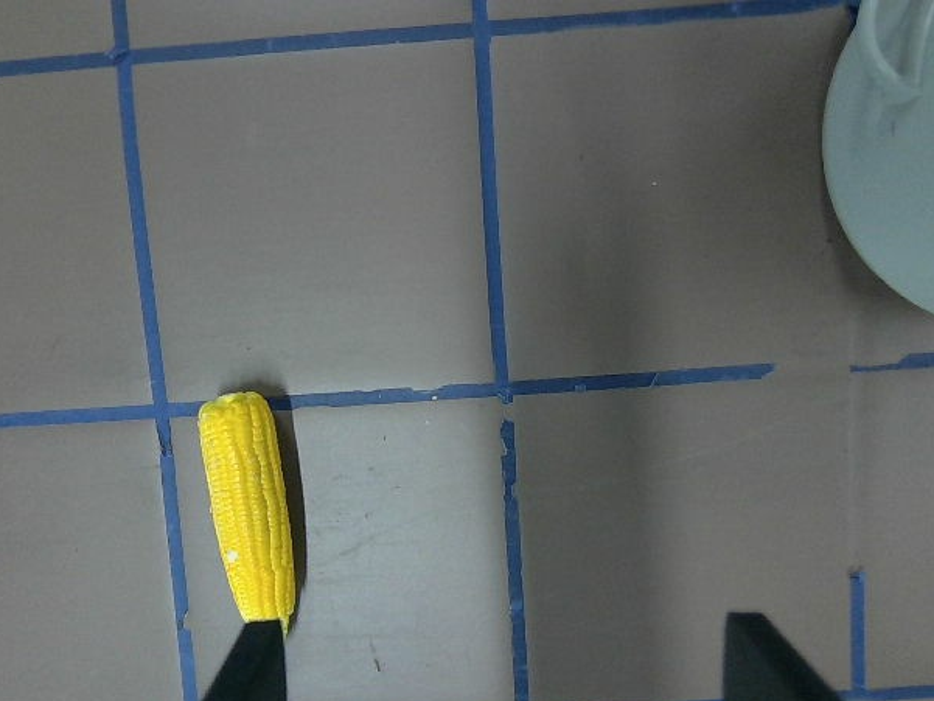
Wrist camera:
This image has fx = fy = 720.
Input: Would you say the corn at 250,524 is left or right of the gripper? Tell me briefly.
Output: Left!
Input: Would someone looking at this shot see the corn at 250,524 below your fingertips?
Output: No.
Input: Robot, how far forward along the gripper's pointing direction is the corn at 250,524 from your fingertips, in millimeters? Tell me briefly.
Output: Around 309 mm to go.
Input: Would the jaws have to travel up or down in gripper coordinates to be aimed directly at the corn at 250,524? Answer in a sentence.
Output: Move down.
